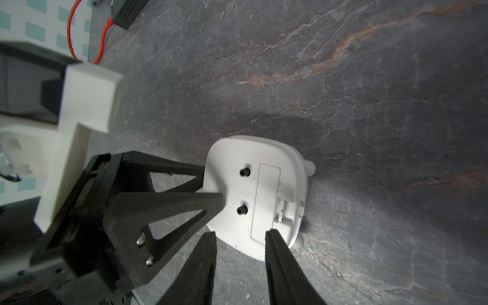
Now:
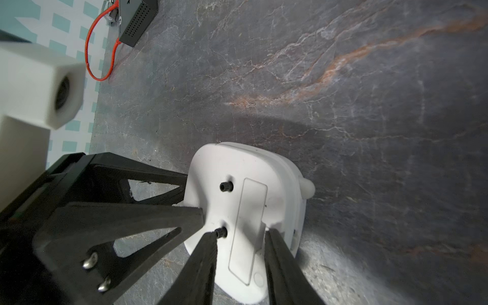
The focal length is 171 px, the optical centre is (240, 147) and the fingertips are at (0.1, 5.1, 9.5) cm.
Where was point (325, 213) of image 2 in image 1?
[338, 168]
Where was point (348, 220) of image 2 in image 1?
[358, 172]
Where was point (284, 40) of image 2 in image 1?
[296, 21]
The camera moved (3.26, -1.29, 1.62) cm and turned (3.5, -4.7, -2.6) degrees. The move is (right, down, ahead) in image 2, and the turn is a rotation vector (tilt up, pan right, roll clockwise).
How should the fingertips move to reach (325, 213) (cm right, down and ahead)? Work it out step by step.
In image 1: (338, 168)
Lens distortion: small
With the camera's turn undone = (338, 168) rotated by (-3.5, 4.7, 2.6) degrees = (357, 185)
Parallax in x = 357 - 325 = 32 px
Pixels from centre = 357 - 240 = 117 px
Depth = (focal length * move right - pixels from centre * move ahead) / parallax = (171 * 3.26 - 117 * 1.62) / 32 = (557.46 - 189.54) / 32 = 367.92 / 32 = 11.5 cm
Right of the camera ≈ 5.8 cm
Down from the camera ≈ 4.1 cm
Offset = (right, down, depth) - fingertips = (5.8, 4.1, 11.5) - (0.1, 5.1, 9.5) = (5.7, -1.0, 2.0) cm
If I closed now, would that point be between the fingertips? no
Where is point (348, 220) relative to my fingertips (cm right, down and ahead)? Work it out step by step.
In image 1: (358, 172)
Lens distortion: small
With the camera's turn undone = (358, 172) rotated by (-3.5, 4.7, 2.6) degrees = (380, 191)
Parallax in x = 380 - 348 = 32 px
Pixels from centre = 380 - 240 = 140 px
Depth = (focal length * move right - pixels from centre * move ahead) / parallax = (171 * 3.26 - 140 * 1.62) / 32 = (557.46 - 226.8) / 32 = 330.66 / 32 = 10.3 cm
Right of the camera ≈ 6.6 cm
Down from the camera ≈ 4.1 cm
Offset = (right, down, depth) - fingertips = (6.6, 4.1, 10.3) - (0.1, 5.1, 9.5) = (6.5, -1.0, 0.8) cm
If I closed now, would that point be between the fingertips? no
